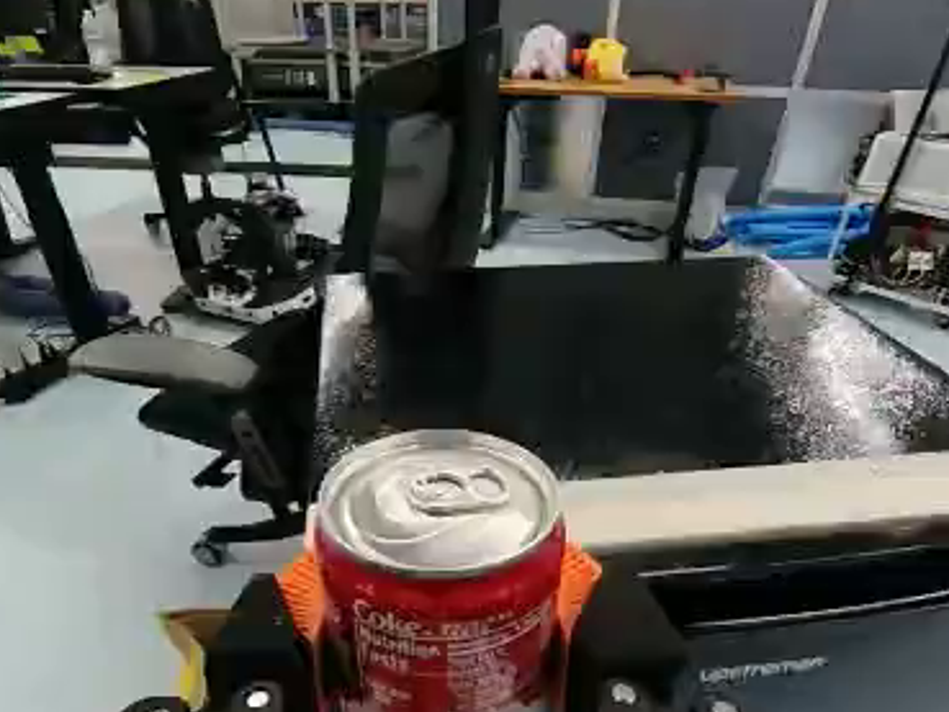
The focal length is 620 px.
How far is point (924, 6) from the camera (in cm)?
244.7
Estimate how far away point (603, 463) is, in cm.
37.8
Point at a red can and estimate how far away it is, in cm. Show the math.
Pixel: (443, 690)
Edges: (343, 641), (549, 641)
Span in pixels = 549 - 343 = 206 px
True span ≈ 4.7 cm
Distance = focal length * true span / span in pixels = 620 * 4.7 / 206 = 14.1 cm
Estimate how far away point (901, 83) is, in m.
2.640
